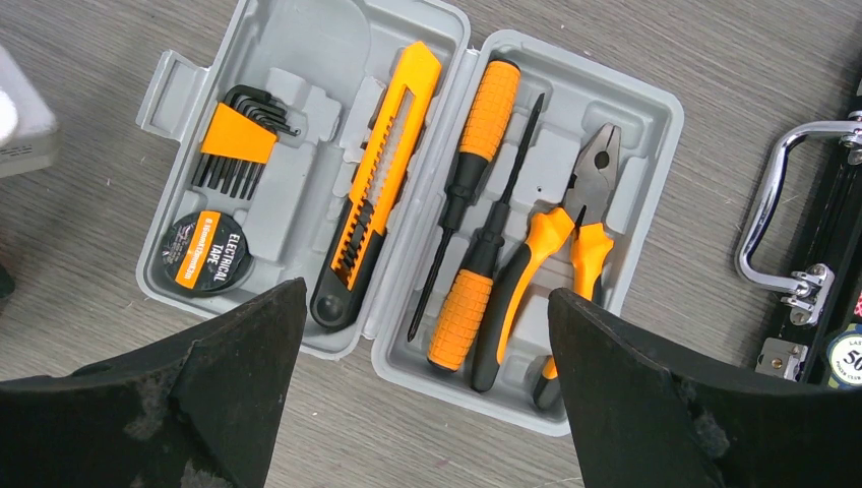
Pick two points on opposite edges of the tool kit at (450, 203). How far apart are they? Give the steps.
Real span ≈ 26.7 cm
Endpoints: (145, 98), (635, 268)
Apparent span = √((635 - 145)² + (268 - 98)²) = 519 px
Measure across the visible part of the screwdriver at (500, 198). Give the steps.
Real span ≈ 15.5 cm
Endpoints: (442, 369), (533, 105)
Apparent span = √((533 - 442)² + (369 - 105)²) = 279 px
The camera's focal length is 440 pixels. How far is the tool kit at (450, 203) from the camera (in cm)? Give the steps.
Distance from the camera = focal length · real span / apparent span = 440 · 26.7 / 519 = 22.6 cm
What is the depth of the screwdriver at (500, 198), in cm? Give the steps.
Distance from the camera = focal length · real span / apparent span = 440 · 15.5 / 279 = 24.4 cm
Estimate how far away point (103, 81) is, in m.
0.25
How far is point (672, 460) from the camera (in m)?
0.07
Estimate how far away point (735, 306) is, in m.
0.27
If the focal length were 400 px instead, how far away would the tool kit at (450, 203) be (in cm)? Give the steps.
Distance from the camera = focal length · real span / apparent span = 400 · 26.7 / 519 = 20.6 cm
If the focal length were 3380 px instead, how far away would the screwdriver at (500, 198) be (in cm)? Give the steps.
Distance from the camera = focal length · real span / apparent span = 3380 · 15.5 / 279 = 187.8 cm
